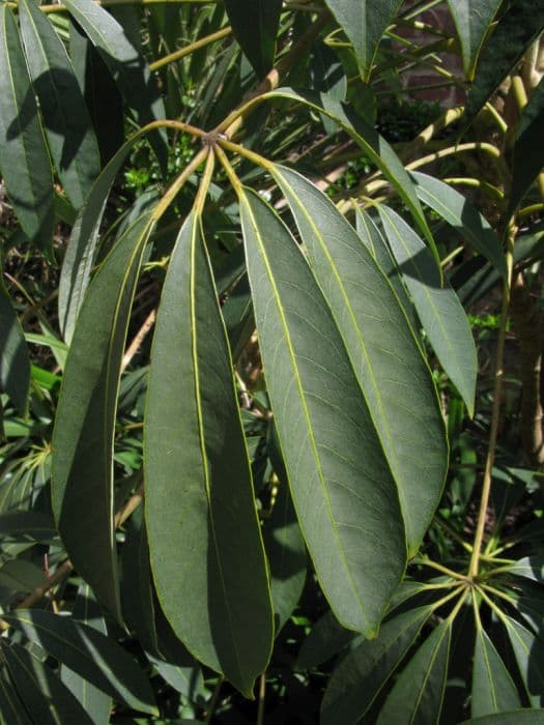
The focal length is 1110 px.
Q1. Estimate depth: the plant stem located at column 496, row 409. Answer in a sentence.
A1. The depth of the plant stem located at column 496, row 409 is 64 centimetres.

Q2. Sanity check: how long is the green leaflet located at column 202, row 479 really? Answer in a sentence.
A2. From one end to the other, the green leaflet located at column 202, row 479 is roughly 18 centimetres.

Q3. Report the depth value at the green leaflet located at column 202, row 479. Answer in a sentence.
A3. In camera coordinates, the green leaflet located at column 202, row 479 has a depth of 43 centimetres.

